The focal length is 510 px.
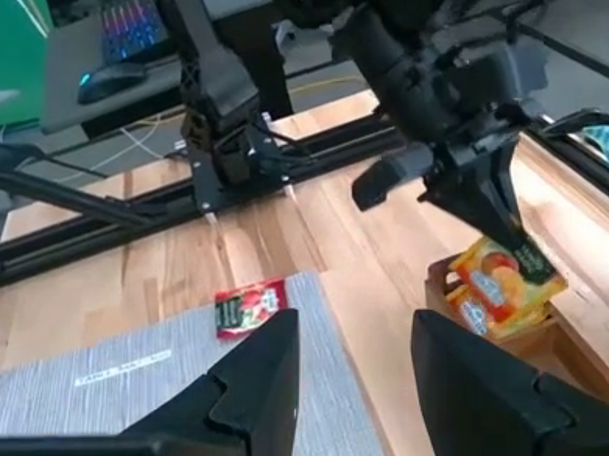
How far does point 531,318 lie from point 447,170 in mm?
136

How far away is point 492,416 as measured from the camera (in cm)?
6.7

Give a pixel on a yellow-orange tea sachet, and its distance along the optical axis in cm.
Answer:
[503, 291], 38.4 cm

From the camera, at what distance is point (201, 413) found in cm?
6.2

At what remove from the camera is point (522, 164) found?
60.8 centimetres

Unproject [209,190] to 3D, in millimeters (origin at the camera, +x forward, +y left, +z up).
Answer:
(666, 125, 49)

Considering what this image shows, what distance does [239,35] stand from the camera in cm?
90.7

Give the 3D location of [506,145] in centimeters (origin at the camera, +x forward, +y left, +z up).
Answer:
(36.1, -14.6, 5.9)

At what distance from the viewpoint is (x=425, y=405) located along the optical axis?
9.3 centimetres

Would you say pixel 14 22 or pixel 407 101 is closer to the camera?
pixel 407 101

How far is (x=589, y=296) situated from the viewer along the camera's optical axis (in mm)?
443

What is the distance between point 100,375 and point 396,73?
15.71 inches

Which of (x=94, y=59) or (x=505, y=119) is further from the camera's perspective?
(x=94, y=59)

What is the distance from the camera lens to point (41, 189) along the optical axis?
0.59m

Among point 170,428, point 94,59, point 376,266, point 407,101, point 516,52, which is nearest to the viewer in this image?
point 170,428

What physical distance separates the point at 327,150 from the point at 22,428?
485 mm

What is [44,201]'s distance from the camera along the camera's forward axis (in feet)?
1.97

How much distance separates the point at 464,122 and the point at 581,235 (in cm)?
23.9
